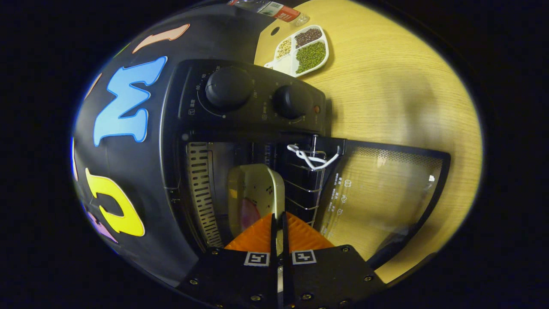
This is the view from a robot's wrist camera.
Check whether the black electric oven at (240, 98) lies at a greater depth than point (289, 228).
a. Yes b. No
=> b
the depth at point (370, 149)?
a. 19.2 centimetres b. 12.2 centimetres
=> b
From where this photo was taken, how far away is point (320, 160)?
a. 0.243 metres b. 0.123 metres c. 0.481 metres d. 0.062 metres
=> b
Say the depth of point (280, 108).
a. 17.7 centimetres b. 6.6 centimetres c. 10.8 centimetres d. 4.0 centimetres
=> c
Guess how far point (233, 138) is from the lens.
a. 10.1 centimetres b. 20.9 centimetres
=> a
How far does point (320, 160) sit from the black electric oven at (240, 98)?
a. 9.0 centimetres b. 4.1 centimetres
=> a
